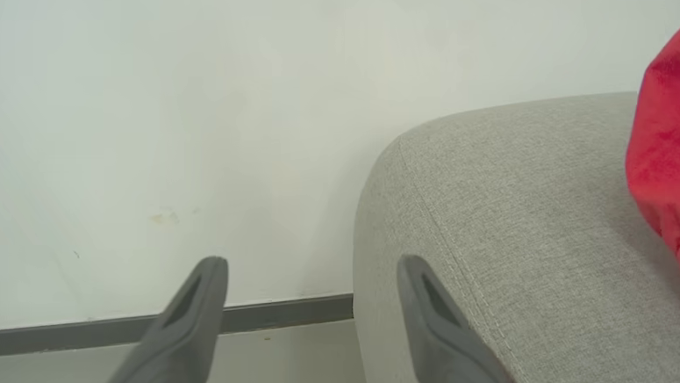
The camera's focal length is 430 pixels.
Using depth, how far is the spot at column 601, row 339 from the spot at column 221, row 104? 41.5 centimetres
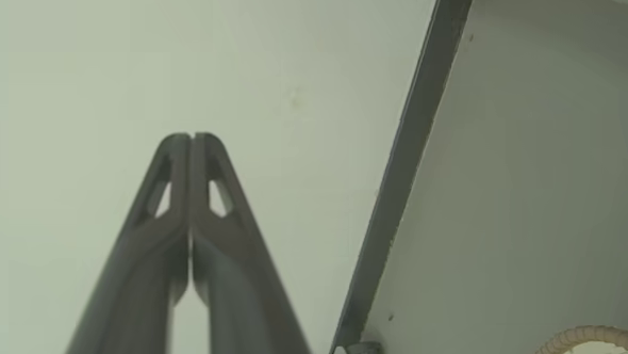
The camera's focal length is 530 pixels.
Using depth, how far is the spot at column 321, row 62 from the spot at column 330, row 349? 57.6 centimetres
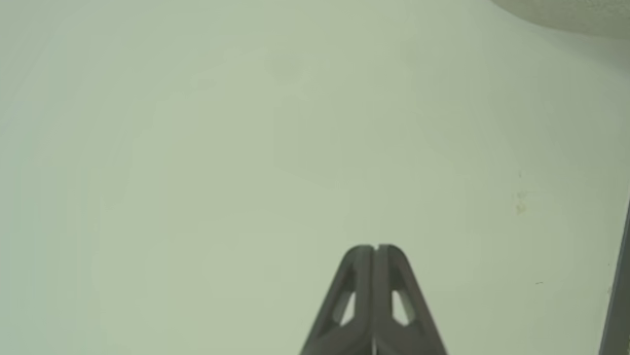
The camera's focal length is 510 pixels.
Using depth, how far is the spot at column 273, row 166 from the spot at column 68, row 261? 27.3 centimetres
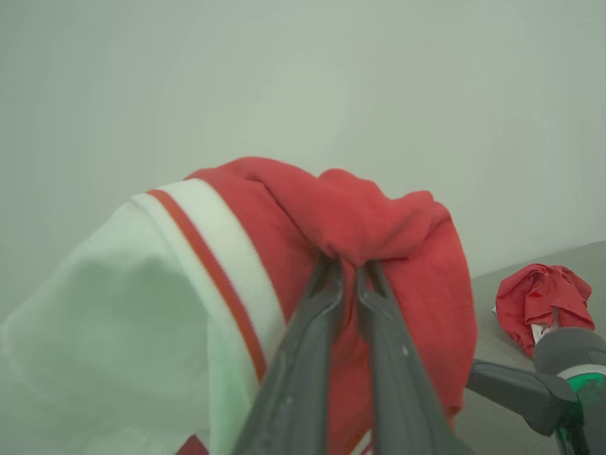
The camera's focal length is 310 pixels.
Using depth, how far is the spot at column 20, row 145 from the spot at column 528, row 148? 111.3 centimetres
